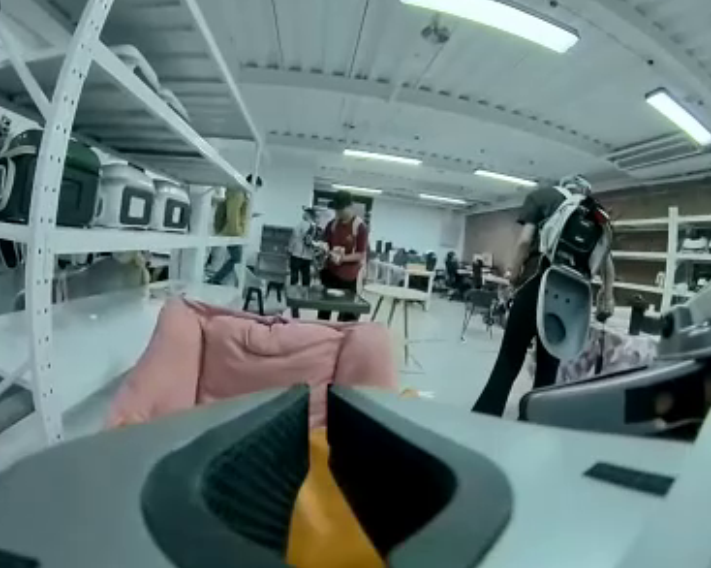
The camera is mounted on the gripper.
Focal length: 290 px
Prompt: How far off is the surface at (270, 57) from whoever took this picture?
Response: I'd estimate 233.5 centimeters.

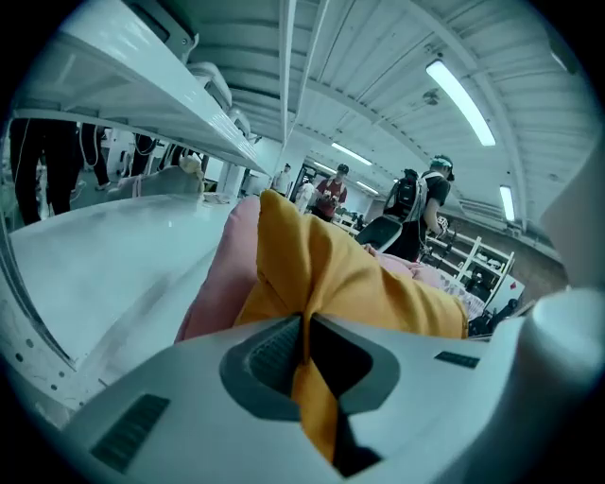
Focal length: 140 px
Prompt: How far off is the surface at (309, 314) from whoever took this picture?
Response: I'd estimate 10.0 centimeters.

